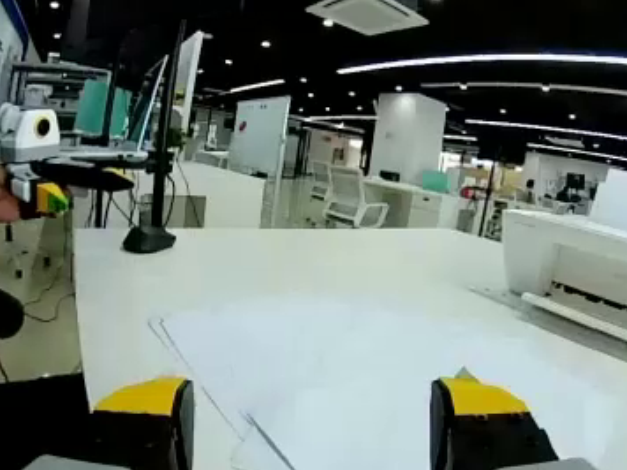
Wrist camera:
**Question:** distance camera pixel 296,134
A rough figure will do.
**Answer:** 512 centimeters

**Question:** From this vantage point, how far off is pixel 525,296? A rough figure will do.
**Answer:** 49 centimeters

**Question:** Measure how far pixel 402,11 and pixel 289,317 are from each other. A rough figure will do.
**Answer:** 350 centimeters

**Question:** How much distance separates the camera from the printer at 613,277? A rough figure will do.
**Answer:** 44 centimeters

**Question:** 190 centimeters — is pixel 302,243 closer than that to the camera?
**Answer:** yes

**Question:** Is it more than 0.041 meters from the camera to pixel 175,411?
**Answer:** yes

